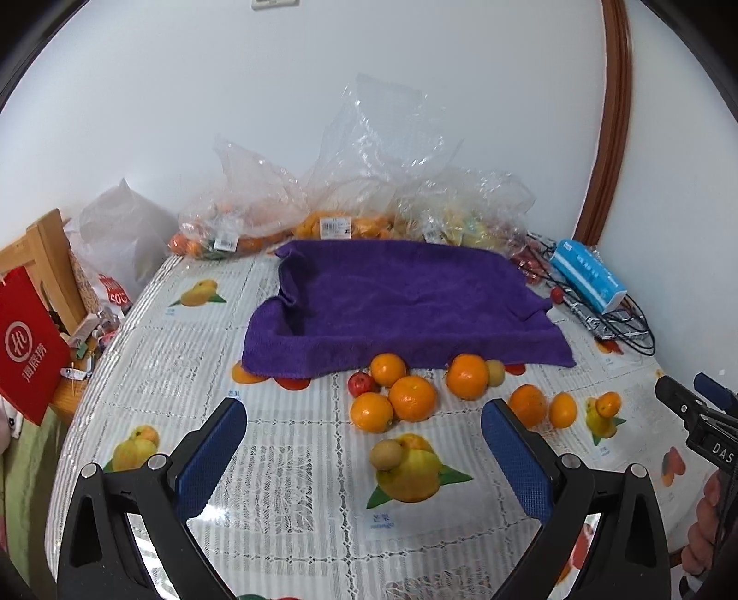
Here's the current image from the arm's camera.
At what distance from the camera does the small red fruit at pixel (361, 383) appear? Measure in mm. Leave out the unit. 245
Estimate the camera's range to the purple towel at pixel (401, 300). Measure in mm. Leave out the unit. 357
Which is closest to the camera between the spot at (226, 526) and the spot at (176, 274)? spot at (226, 526)
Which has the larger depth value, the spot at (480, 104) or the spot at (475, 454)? spot at (480, 104)
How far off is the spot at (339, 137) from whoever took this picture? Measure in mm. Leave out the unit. 316
